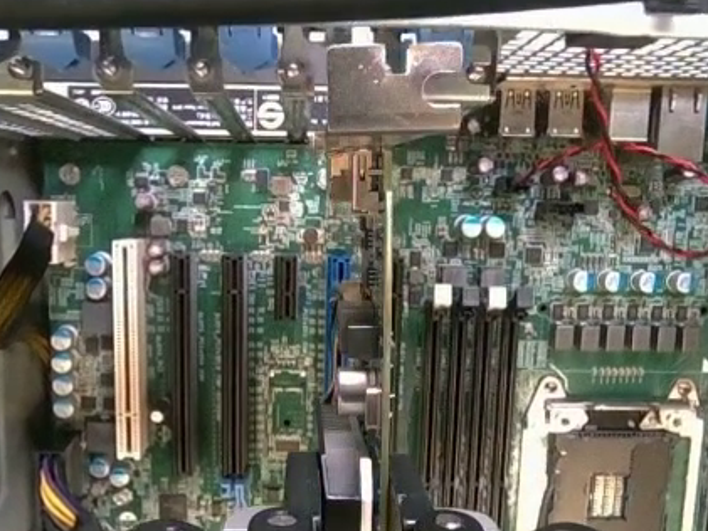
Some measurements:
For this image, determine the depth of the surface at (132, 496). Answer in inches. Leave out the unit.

10

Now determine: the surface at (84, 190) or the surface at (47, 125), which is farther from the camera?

surface at (84, 190)

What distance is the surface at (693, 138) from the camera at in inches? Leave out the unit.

10

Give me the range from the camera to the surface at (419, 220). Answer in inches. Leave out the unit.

10

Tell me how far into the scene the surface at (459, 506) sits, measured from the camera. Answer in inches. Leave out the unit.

11

